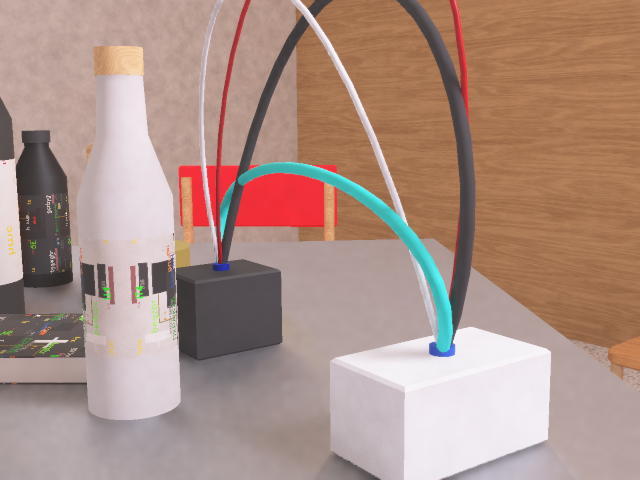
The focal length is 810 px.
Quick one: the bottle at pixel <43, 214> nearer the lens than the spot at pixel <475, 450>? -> no
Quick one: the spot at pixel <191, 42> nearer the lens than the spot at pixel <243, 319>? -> no
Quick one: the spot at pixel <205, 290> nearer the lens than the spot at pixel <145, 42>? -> yes
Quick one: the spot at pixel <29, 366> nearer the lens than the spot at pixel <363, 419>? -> no
